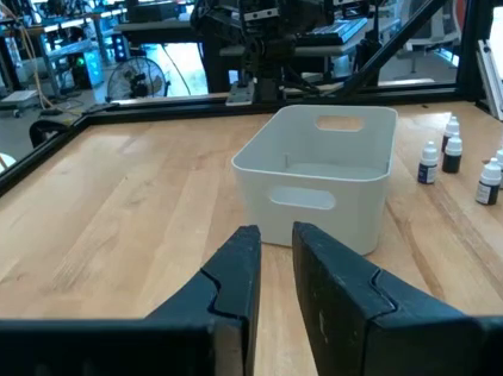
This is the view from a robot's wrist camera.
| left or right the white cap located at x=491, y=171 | right |
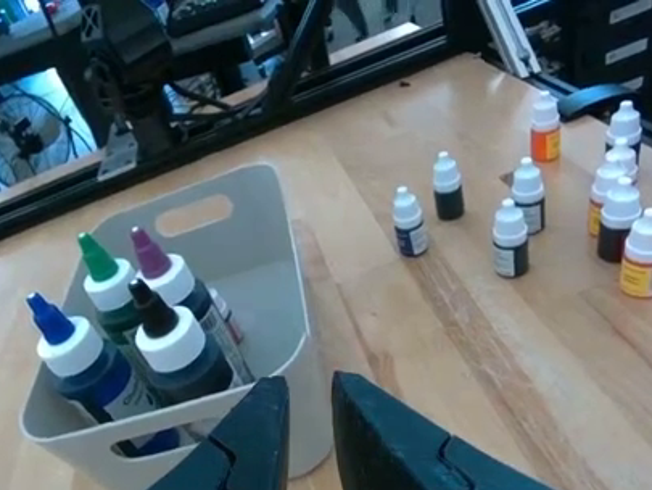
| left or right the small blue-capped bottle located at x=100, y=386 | left |
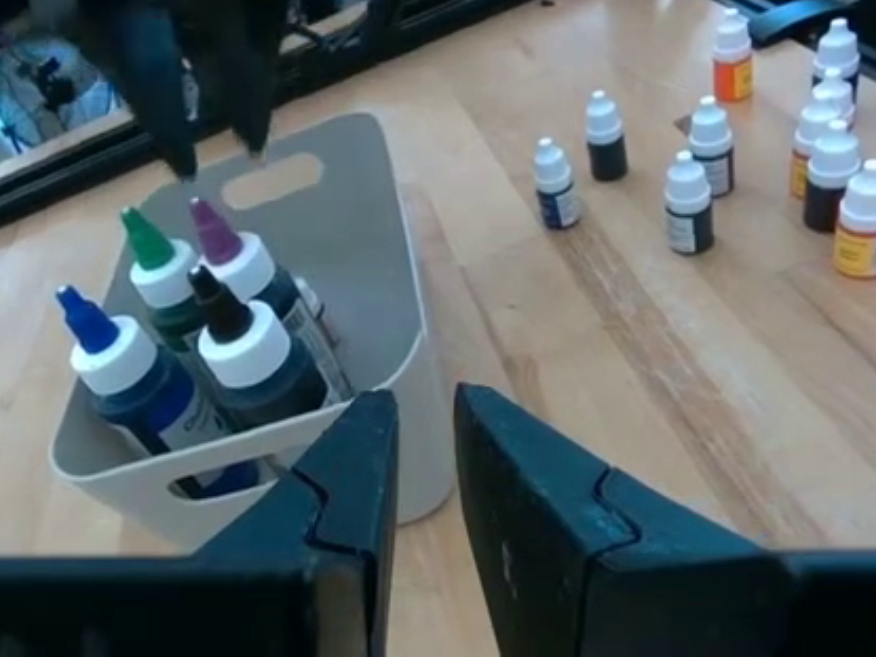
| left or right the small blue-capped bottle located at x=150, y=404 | left |
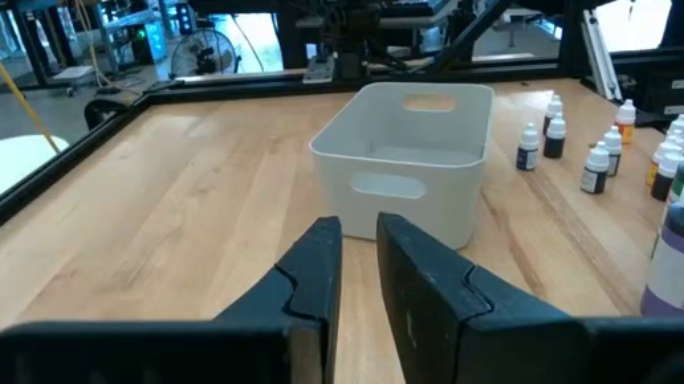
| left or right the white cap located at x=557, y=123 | right |
